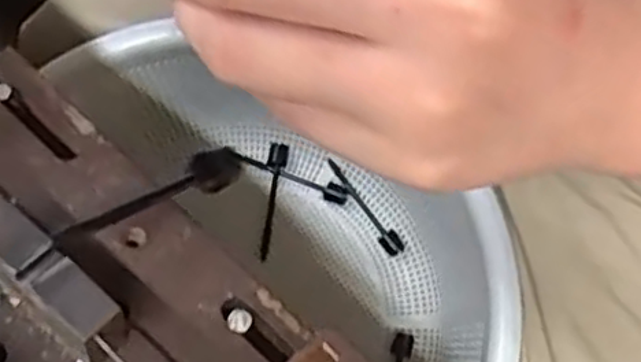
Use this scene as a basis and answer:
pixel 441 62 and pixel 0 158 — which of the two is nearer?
pixel 441 62

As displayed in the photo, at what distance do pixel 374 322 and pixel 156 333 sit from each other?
0.333 metres

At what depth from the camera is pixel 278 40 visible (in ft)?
0.504

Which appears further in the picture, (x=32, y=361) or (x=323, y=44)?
(x=32, y=361)

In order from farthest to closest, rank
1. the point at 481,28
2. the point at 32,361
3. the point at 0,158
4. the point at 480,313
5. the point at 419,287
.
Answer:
the point at 419,287, the point at 480,313, the point at 0,158, the point at 32,361, the point at 481,28

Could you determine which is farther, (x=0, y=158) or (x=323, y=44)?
(x=0, y=158)

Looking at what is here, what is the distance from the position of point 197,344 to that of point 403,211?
0.345 m

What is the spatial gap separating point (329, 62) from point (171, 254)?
129 millimetres

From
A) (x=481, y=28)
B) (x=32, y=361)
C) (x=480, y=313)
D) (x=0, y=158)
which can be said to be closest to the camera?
(x=481, y=28)

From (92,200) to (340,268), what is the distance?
0.330 metres

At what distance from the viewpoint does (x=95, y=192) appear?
0.878 ft

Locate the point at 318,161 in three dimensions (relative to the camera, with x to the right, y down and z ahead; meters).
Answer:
(-0.001, -0.015, 0.593)

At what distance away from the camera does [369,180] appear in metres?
0.590

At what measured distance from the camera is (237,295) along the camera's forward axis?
25.9 centimetres

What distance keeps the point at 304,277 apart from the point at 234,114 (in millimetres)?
131

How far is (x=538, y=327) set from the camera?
0.438 m

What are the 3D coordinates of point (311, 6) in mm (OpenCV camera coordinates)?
(-2, -32, 145)

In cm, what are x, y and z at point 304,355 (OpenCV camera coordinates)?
(-0.4, 4.1, 18.2)

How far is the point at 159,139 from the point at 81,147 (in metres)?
0.282

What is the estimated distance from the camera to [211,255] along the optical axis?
10.40 inches

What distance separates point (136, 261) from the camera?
0.257m

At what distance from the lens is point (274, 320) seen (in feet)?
0.843

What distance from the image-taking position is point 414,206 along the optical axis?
0.572 m
